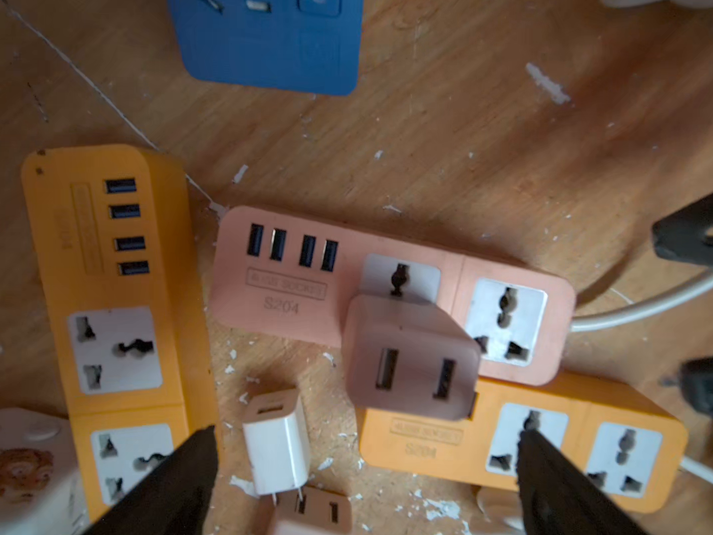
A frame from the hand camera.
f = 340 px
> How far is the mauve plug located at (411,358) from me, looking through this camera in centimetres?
10.2
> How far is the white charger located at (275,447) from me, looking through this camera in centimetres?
16.0
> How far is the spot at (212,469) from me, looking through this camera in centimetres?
9.8
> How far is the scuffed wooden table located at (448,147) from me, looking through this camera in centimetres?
16.3
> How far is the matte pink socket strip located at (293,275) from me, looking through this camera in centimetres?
14.1
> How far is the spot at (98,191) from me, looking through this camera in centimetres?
13.1
